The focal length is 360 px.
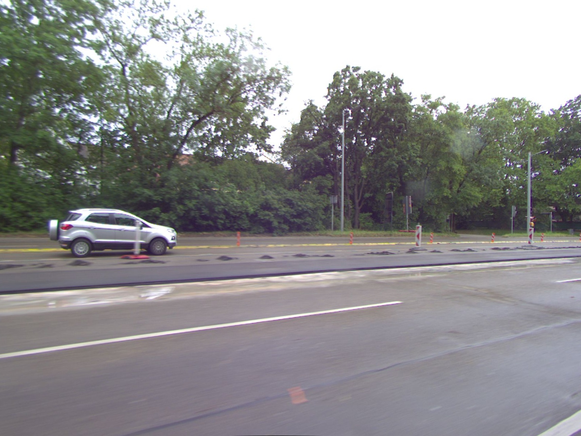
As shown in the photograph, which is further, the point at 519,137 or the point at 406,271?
the point at 519,137

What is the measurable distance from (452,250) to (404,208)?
17.3 meters

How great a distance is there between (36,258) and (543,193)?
68.8 m

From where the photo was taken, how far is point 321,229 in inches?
1149

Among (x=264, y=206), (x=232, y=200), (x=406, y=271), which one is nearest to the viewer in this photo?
(x=406, y=271)

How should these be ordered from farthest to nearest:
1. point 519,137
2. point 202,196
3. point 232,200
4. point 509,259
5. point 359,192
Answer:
point 519,137 > point 359,192 > point 232,200 > point 202,196 > point 509,259

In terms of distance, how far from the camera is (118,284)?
308 inches

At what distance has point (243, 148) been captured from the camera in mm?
36772

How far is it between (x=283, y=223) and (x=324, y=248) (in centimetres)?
1098

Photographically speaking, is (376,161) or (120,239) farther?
(376,161)

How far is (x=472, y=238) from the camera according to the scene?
27320 mm

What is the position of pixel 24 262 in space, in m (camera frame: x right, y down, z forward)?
(-7.51, 1.21, 9.88)

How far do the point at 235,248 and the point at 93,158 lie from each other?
775 inches

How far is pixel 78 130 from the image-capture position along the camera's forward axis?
2735 cm

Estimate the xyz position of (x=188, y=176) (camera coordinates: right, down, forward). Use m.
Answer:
(-7.18, -2.82, 25.01)

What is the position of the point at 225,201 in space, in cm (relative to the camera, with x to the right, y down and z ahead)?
(-465, -113, 2532)

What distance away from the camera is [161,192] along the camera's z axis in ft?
73.7

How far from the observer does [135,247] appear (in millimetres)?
11953

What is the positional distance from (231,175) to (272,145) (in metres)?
12.1

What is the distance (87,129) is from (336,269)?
27.5m

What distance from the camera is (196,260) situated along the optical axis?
37.2 feet

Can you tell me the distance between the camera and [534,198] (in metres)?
62.3

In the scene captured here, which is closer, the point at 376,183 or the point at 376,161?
the point at 376,183
